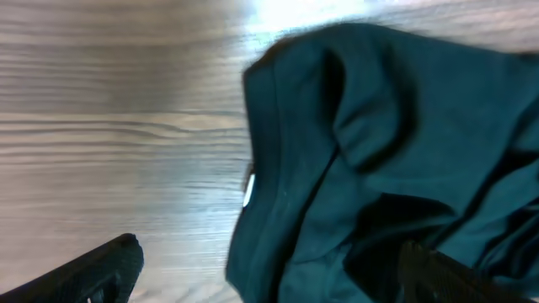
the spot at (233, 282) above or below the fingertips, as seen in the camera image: below
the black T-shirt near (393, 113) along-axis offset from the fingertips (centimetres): 11.2
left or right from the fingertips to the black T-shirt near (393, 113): right
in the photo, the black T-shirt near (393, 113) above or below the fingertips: above
